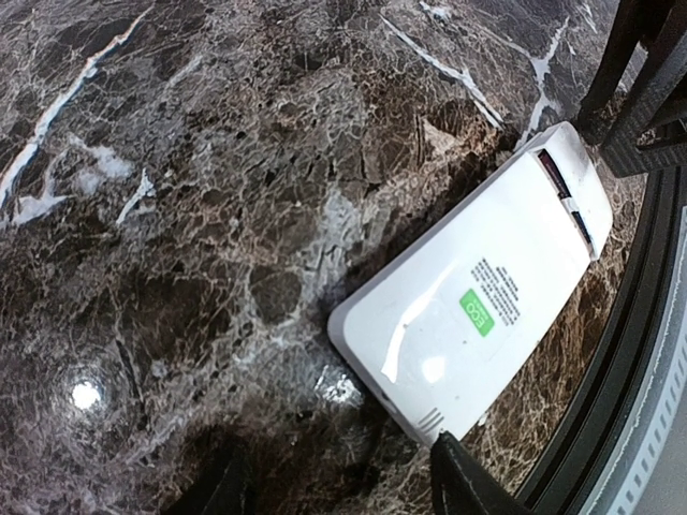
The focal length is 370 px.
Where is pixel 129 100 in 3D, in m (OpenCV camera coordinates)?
(-0.068, -0.052, 0.101)

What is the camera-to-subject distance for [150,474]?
0.283 ft

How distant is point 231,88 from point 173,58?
0.03m

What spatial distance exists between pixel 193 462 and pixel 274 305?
0.176 feet

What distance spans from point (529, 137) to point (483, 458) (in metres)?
0.14

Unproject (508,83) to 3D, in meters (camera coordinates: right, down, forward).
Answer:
(0.086, -0.087, 0.154)

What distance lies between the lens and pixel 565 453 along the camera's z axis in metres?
0.13

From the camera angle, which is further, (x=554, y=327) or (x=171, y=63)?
(x=554, y=327)

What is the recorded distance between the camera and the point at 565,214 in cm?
12.5

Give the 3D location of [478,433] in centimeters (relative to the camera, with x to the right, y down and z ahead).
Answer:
(5.3, 6.5, 11.9)

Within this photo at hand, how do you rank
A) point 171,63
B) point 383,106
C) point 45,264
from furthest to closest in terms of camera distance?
point 383,106 > point 171,63 > point 45,264

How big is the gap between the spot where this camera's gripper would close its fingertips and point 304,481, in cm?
2.0

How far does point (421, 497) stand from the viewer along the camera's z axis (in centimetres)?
10.8

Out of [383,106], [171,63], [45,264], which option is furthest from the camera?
[383,106]

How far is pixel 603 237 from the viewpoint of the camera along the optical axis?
0.433 ft

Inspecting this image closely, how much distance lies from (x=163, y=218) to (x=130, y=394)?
0.05 m

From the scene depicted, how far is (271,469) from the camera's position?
97mm

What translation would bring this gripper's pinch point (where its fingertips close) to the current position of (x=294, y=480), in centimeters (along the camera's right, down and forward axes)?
(-1.5, 1.3, 0.6)

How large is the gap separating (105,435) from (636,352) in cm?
24.8

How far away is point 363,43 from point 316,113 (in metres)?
0.04

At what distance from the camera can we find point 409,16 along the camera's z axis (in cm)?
14.2

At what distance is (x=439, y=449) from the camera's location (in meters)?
0.09

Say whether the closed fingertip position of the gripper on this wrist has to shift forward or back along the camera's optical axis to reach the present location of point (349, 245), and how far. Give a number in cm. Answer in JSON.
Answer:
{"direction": "forward", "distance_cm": 2.3}

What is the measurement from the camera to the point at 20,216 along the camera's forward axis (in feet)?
0.28

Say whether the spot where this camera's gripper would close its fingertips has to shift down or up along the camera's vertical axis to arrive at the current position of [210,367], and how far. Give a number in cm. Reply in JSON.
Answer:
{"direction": "up", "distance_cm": 2.3}

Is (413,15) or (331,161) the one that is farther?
(413,15)

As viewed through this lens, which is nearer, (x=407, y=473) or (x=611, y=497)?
(x=407, y=473)
